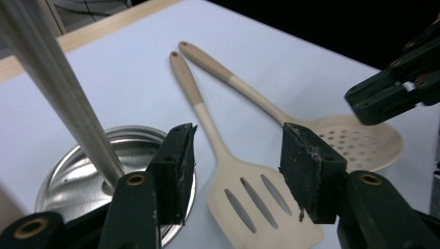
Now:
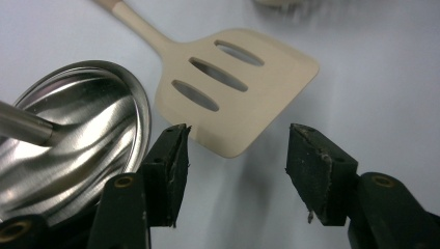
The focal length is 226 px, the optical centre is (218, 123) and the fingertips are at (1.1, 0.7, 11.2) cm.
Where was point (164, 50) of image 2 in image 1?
[222, 158]
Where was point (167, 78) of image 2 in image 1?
[219, 183]
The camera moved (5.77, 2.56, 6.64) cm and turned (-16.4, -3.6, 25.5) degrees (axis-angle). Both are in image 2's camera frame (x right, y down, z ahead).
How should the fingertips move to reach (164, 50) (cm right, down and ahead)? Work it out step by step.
In image 1: (222, 158)
Lens distortion: small
With the camera's turn undone = (222, 158) rotated by (16.4, 3.6, -25.5) degrees = (236, 87)
Disparity in x = 236 - 164 = 72 px
Pixels from centre = 236 - 218 = 18 px
Depth = (focal length * move right - pixels from centre * move ahead) / disparity = (226 * 5.77 - 18 * 6.64) / 72 = (1304.02 - 119.52) / 72 = 1184.5 / 72 = 16.5 cm
Right of the camera = (x - centre x) * depth / focal length = (164 - 218) * 16.5 / 226 = -3.9 cm
Down from the camera = (y - centre y) * depth / focal length = (50 - 123) * 16.5 / 226 = -5.3 cm
Offset = (right, down, depth) - fingertips = (-3.9, -5.3, 16.5) - (1.1, 0.7, 11.2) = (-5.0, -6.0, 5.3) cm
Between the fingers? no
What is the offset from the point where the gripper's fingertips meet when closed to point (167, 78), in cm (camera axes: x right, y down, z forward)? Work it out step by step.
In image 1: (219, 183)
Lens distortion: small
With the camera's turn undone = (219, 183) rotated by (16.4, 3.6, -25.5) degrees = (244, 110)
Disparity in x = 244 - 167 = 77 px
Pixels from centre = 244 - 218 = 26 px
Depth = (focal length * move right - pixels from centre * move ahead) / disparity = (226 * 5.77 - 26 * 6.64) / 77 = (1304.02 - 172.64) / 77 = 1131.38 / 77 = 14.7 cm
Right of the camera = (x - centre x) * depth / focal length = (167 - 218) * 14.7 / 226 = -3.3 cm
Down from the camera = (y - centre y) * depth / focal length = (78 - 123) * 14.7 / 226 = -2.9 cm
Offset = (right, down, depth) - fingertips = (-3.3, -2.9, 14.7) - (1.1, 0.7, 11.2) = (-4.4, -3.6, 3.5) cm
Between the fingers? no
